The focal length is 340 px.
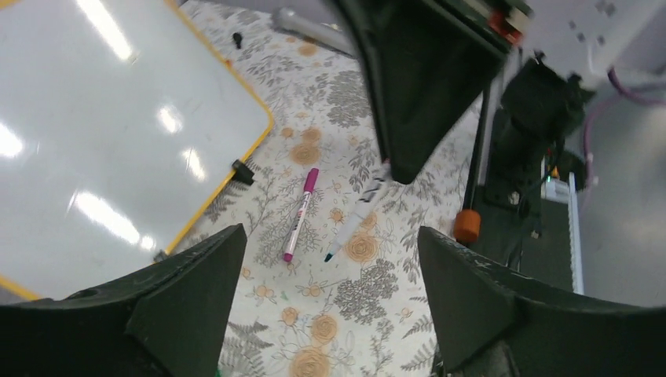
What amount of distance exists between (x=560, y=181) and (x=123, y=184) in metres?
0.560

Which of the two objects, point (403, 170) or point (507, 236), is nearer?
point (403, 170)

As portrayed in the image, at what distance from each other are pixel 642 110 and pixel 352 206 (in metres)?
0.520

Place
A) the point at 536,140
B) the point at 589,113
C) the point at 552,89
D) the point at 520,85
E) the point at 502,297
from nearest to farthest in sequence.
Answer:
the point at 502,297 → the point at 552,89 → the point at 520,85 → the point at 536,140 → the point at 589,113

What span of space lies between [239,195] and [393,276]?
230mm

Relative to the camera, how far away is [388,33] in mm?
155

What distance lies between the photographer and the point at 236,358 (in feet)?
1.121

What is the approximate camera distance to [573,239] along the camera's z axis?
415mm

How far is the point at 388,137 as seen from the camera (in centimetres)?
17.6

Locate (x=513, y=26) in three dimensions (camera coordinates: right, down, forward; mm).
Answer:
(80, -74, 149)

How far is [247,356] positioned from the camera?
342mm

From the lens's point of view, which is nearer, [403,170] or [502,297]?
[502,297]

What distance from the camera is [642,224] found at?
0.428 meters

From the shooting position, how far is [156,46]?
41.3 centimetres

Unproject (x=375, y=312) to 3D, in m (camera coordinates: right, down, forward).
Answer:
(0.044, 0.131, 0.368)

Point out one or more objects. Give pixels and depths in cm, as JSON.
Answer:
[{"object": "pink marker", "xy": [301, 214], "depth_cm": 43.2}]

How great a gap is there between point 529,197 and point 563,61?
6.69 inches

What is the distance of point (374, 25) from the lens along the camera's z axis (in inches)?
5.80
